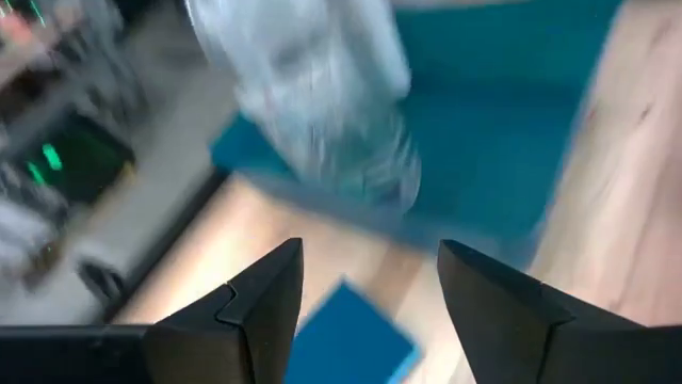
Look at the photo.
The real-world distance between pixel (17, 235) and the blue sponge at pixel (352, 341) is approximately 3.026 m.
The depth of the blue sponge at pixel (352, 341) is 0.210 m.
The distance separating pixel (145, 59) and pixel (60, 281) is roughly 2.233 m.
The camera depth at pixel (17, 235) is 2.291 m.
